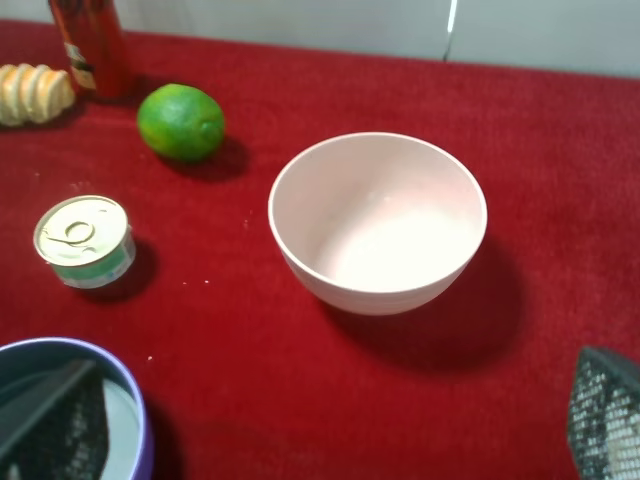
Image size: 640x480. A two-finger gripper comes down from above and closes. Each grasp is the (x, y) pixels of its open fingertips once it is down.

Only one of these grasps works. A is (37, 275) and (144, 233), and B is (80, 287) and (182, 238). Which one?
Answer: A

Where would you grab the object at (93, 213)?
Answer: [[33, 275], [145, 229]]

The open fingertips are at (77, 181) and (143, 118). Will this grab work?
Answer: No

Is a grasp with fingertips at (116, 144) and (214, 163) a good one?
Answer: No

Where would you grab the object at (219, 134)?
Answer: [[131, 130], [232, 123]]

